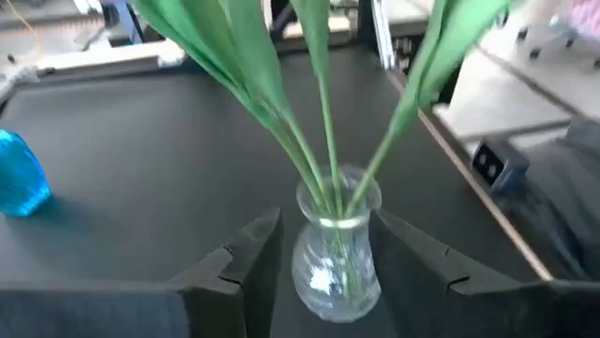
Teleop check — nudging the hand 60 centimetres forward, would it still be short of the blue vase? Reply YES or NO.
NO
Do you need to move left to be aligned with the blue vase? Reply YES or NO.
YES
